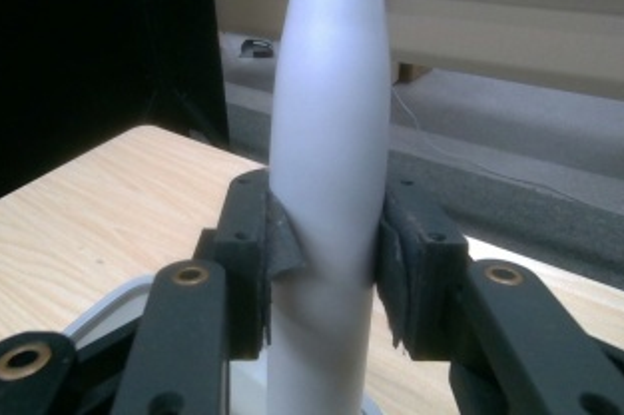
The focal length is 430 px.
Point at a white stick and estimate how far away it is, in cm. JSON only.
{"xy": [331, 78], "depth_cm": 8.4}
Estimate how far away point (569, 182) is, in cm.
149.3
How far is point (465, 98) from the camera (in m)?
2.02
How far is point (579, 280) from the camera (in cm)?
35.3
